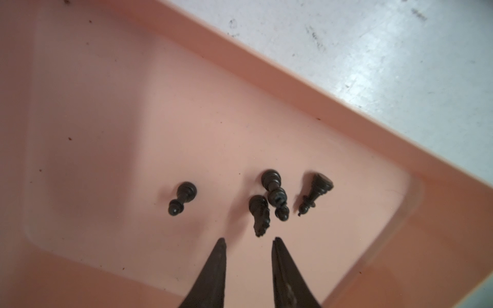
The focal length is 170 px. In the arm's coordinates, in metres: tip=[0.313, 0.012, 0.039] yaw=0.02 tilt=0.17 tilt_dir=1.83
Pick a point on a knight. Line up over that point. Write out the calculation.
Knight: pixel (259, 214)
Where the gripper would land: (248, 214)
Gap right in the image ~ 0.007 m
Gap up in the image ~ 0.009 m
Image right, in the arm's axes = (cos(yaw), sin(yaw)) = (cos(0.02), sin(0.02)) = (1.000, 0.020)
Image up, in the arm's axes = (-sin(yaw), cos(yaw)) = (-0.020, 1.000)
Move = gap right * image right + gap up * image up = 0.007 * (1.000, 0.020) + 0.009 * (-0.020, 1.000) = (0.007, 0.009) m
Target = tip + move = (0.313, 0.012) + (0.007, 0.009) = (0.320, 0.021) m
Length of the move = sqrt(0.007**2 + 0.009**2) = 0.011 m
Lined up before the move (within 0.02 m)? 0.011 < 0.02, so yes
